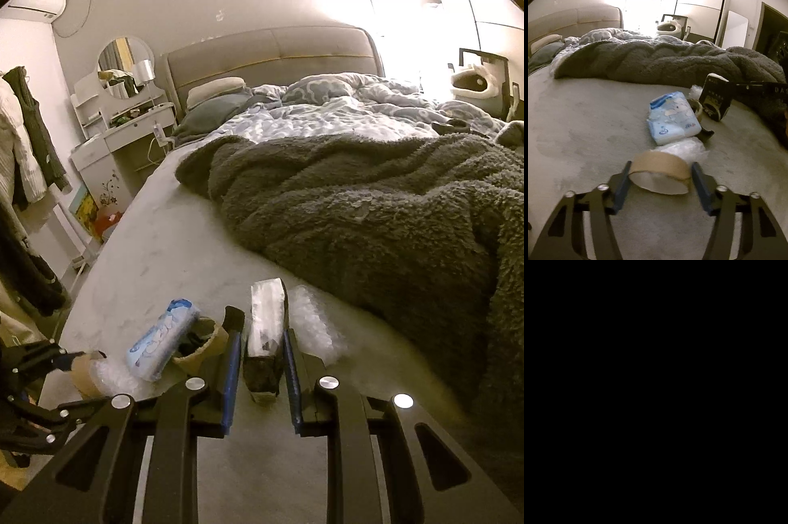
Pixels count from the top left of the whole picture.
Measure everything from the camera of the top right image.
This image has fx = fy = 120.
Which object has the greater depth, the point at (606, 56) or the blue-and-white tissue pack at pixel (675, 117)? The point at (606, 56)
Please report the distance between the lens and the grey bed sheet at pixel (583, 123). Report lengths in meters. Approx. 0.162 meters
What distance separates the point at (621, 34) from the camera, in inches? Approx. 41.0 inches
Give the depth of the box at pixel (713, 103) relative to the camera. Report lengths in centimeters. Approx. 18.1 centimeters
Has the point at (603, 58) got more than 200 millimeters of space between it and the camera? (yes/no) Yes
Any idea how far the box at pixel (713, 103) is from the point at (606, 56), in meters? Approx. 0.262 meters
